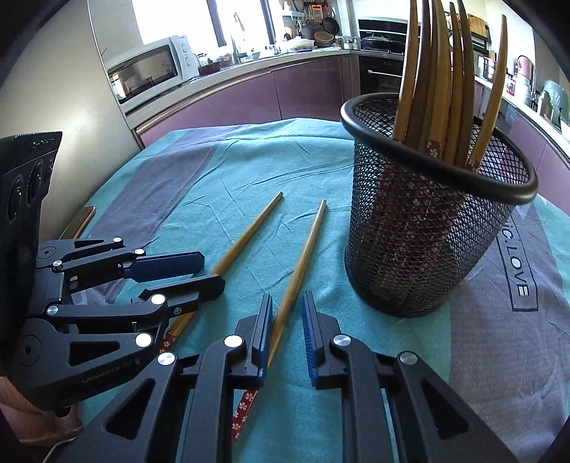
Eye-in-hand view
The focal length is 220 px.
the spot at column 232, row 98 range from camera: 65.9 cm
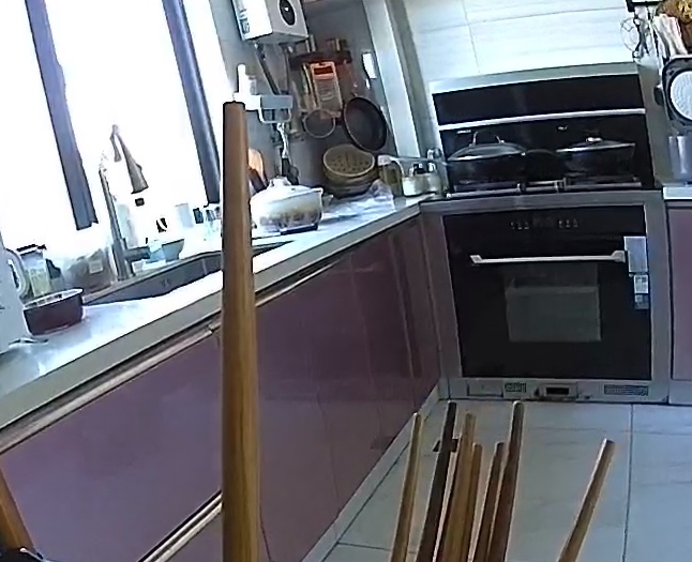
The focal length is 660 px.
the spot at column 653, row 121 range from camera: 229.6 cm
